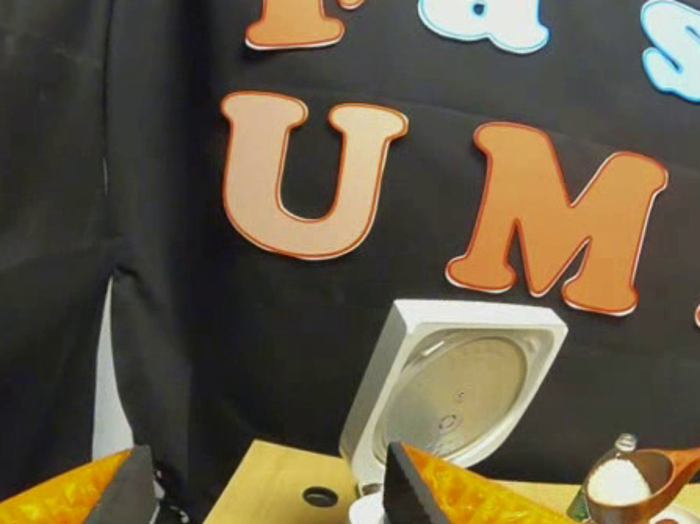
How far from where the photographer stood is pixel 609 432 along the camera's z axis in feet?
2.78

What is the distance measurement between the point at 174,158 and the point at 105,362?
0.51 m

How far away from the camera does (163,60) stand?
86.1cm

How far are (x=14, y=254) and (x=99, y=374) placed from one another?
1.376 feet

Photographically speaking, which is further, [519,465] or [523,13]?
[519,465]

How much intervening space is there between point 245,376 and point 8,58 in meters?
0.79

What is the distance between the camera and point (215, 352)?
994 millimetres

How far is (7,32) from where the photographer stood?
1.768 ft

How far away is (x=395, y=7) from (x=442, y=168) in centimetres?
34.5

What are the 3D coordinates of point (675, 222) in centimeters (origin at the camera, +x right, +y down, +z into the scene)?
(61.1, -7.5, 78.4)

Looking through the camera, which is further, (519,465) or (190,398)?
(190,398)

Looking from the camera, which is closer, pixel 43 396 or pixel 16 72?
pixel 16 72

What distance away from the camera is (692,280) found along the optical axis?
79.3 cm

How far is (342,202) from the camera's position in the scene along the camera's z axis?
2.804 feet

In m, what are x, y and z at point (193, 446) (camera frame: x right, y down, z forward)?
(-0.343, 0.487, 1.034)

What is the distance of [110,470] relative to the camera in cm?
12.0

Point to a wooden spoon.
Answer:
(678,462)

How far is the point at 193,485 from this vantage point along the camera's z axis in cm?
105.5
